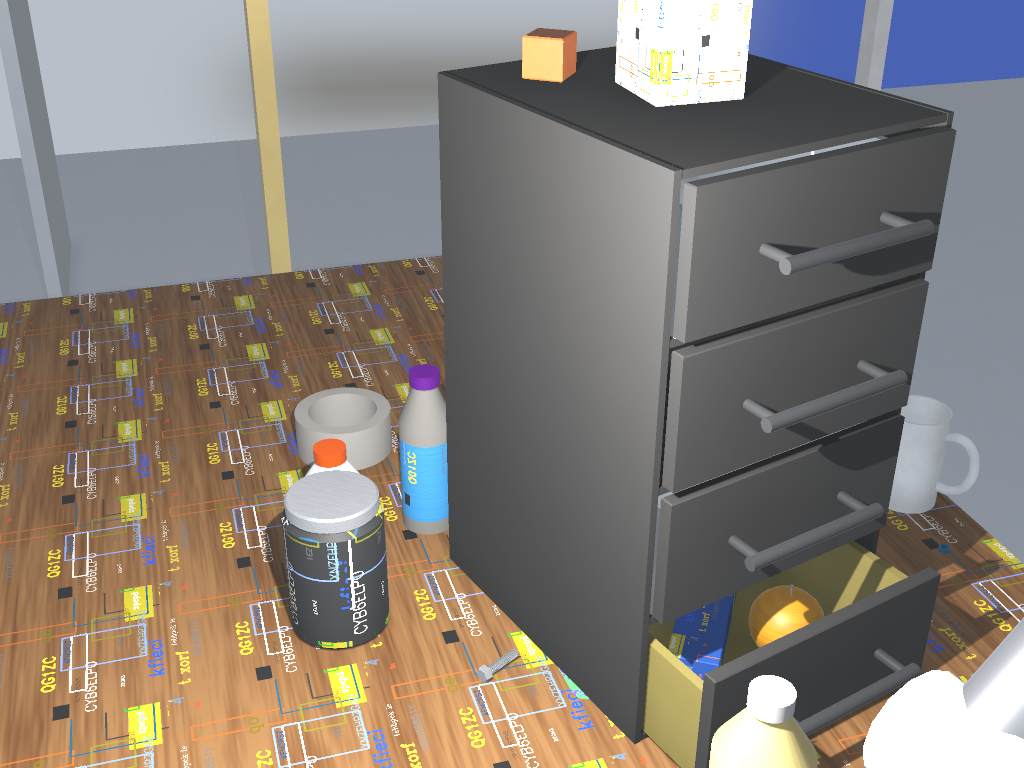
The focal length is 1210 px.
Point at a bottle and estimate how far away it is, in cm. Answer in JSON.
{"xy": [424, 453], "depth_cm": 116.7}
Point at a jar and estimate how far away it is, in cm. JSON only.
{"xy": [336, 559], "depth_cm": 100.6}
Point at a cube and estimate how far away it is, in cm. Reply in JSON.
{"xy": [549, 54], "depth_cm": 92.3}
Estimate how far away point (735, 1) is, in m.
0.852
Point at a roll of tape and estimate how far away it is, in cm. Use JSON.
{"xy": [344, 412], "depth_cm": 138.3}
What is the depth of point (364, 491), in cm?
103.0
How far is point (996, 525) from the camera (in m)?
2.776
